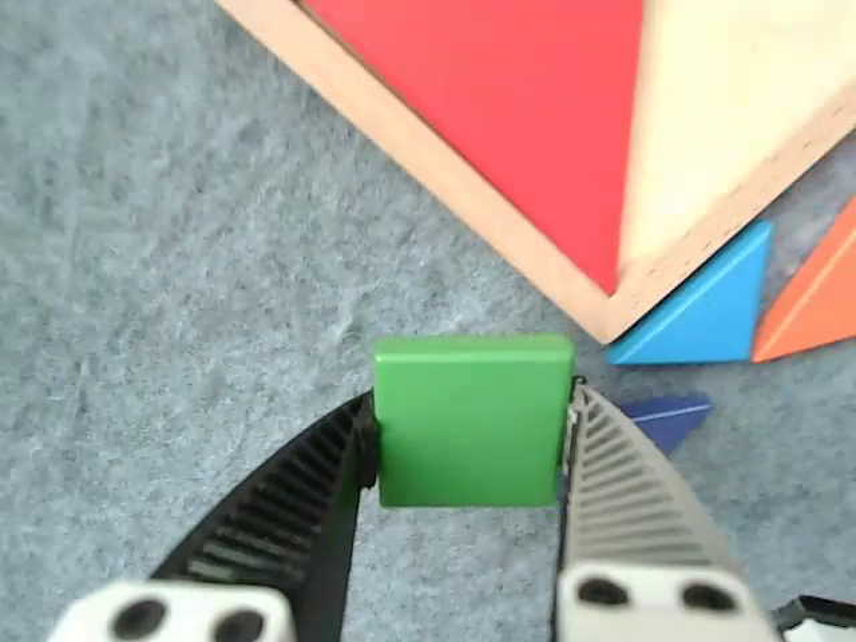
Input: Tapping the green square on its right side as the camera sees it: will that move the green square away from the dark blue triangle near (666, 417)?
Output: Yes
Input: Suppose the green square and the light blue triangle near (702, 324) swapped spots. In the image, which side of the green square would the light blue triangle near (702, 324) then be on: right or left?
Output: Left
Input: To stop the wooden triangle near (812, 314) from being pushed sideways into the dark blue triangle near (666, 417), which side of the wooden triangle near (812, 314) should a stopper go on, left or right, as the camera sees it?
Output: Left
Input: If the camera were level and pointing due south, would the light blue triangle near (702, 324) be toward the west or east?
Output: West
